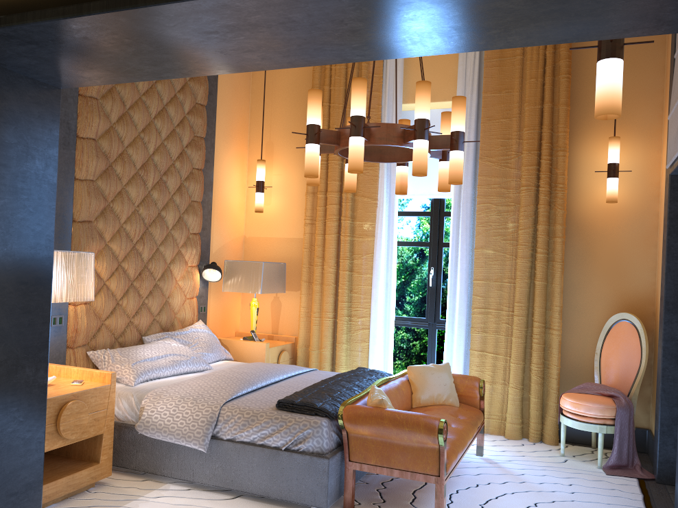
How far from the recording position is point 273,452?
3.49 meters

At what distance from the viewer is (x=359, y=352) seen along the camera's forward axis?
5.78m

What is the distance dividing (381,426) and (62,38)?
8.02 ft

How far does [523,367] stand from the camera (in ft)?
17.0

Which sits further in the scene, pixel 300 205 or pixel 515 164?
pixel 300 205

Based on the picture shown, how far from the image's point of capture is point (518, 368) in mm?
5157

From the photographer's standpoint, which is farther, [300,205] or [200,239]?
[300,205]

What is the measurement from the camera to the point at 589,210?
522 cm

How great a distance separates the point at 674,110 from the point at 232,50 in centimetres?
328

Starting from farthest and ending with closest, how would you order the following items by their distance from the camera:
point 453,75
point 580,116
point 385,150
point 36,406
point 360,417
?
point 453,75
point 580,116
point 385,150
point 360,417
point 36,406

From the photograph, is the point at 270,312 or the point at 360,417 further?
the point at 270,312

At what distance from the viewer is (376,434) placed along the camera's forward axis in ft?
11.2

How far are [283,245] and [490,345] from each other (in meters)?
2.30

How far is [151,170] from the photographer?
4.89 metres

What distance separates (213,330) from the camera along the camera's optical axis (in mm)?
5956

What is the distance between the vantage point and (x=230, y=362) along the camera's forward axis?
5.33 m

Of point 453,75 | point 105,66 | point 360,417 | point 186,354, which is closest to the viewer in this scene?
point 105,66

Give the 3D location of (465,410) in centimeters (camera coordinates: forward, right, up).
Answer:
(447, 93, -116)

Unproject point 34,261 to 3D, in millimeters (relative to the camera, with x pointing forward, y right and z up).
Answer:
(2487, -1249, -31)

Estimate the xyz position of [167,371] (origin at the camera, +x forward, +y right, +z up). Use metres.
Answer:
(4.39, -1.25, -0.85)

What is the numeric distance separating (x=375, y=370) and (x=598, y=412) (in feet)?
5.48

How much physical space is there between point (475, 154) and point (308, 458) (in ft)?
10.7

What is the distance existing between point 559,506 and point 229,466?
2.02 m
